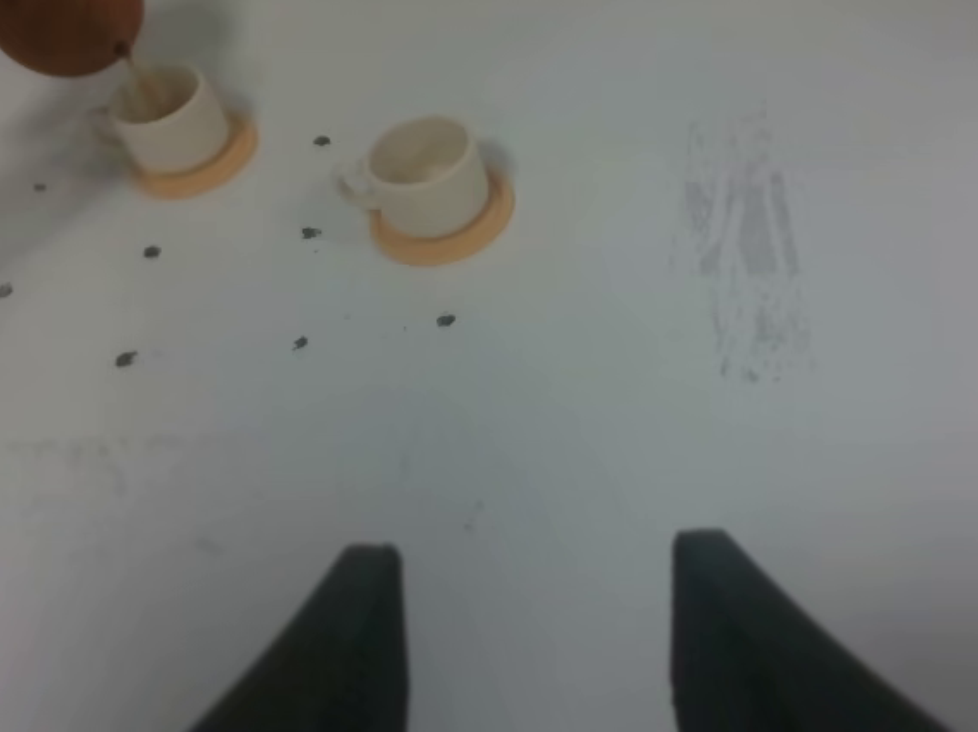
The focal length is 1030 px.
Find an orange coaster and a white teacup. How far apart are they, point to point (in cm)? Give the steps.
Orange coaster: pixel (406, 250), depth ≈ 50.6 cm
White teacup: pixel (425, 174), depth ≈ 52.2 cm
Gap in the image plane ≈ 4.0 cm
Depth gap = 52.2 - 50.6 = 1.6 cm
Total distance = √(gap in the image plane² + depth gap²) = √(4.0² + 1.6²) = 4.3 cm
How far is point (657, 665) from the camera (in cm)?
35.4
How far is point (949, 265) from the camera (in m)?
0.437
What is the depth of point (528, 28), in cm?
61.4
